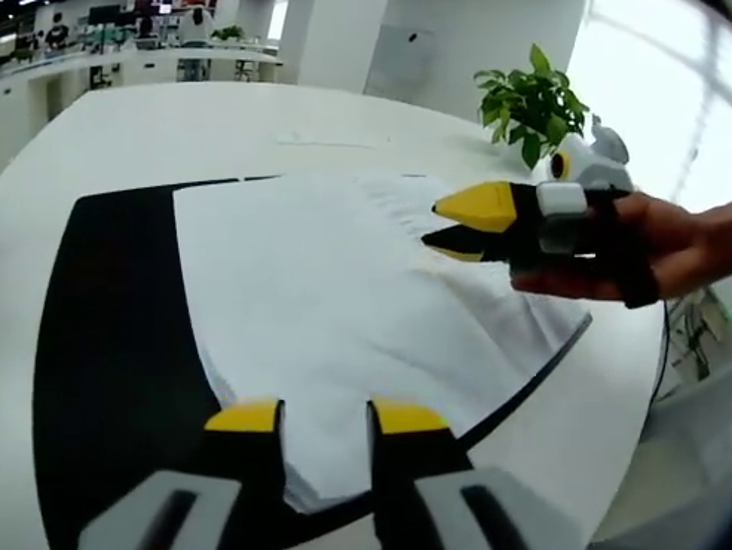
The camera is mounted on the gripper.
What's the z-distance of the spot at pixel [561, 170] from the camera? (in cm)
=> 21.7cm
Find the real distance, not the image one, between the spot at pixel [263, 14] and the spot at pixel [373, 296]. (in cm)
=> 788.8cm
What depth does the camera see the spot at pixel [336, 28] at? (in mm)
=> 2141mm
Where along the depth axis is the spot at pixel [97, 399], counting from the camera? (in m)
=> 0.107m
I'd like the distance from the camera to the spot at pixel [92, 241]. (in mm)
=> 180mm
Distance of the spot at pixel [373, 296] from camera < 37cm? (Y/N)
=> Y
